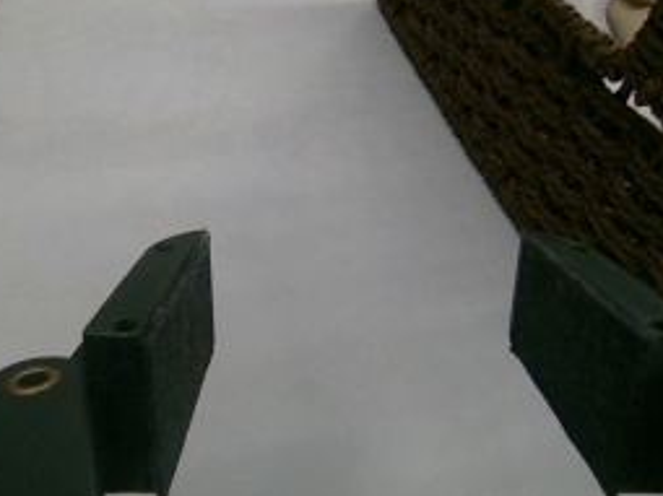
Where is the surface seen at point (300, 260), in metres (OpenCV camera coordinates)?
(-0.011, 0.005, 0.200)

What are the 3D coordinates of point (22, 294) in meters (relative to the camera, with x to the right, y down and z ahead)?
(-0.099, 0.015, 0.175)

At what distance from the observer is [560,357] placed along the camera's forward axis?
90mm

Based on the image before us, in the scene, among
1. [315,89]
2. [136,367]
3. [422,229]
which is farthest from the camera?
[315,89]

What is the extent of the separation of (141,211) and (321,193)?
68 millimetres

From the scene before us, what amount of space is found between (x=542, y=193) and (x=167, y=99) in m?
0.16

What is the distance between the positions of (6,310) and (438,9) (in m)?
0.21

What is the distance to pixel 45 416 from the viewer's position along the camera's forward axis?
60 millimetres

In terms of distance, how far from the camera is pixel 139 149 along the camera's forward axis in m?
0.22

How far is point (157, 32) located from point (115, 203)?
0.11 meters

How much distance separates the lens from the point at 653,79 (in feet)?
0.52

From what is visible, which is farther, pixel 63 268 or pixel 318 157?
pixel 318 157

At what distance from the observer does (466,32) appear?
0.24m

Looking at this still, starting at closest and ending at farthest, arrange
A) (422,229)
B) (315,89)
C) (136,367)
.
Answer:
(136,367), (422,229), (315,89)

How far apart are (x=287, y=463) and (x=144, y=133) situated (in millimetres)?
143

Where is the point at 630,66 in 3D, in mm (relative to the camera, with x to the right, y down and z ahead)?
(85, -52, 163)

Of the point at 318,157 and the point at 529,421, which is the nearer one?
the point at 529,421

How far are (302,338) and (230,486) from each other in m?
0.05

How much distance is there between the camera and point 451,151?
248mm

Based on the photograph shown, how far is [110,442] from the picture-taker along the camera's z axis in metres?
0.07

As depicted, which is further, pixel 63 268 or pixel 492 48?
pixel 492 48

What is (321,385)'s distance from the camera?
17.2 cm

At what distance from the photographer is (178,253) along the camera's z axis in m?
0.09
